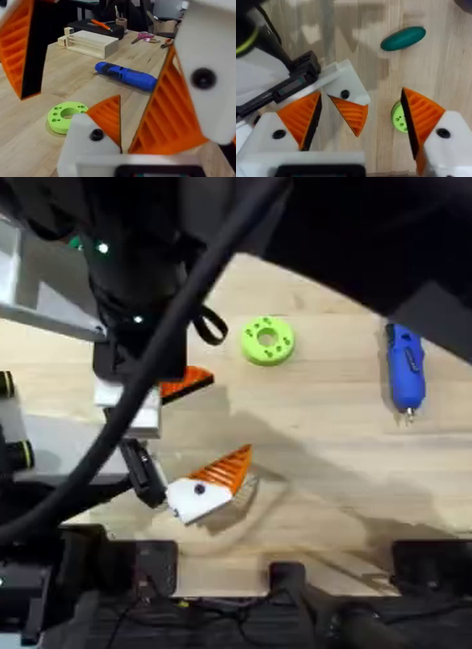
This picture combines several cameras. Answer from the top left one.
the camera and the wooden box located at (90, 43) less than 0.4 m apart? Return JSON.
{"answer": false}
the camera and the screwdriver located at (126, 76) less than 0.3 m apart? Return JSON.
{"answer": false}
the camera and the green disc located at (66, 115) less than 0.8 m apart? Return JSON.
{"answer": true}
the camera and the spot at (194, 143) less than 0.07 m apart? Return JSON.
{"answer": false}
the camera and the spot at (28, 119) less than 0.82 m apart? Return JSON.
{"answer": true}
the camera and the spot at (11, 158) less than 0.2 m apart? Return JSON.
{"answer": false}
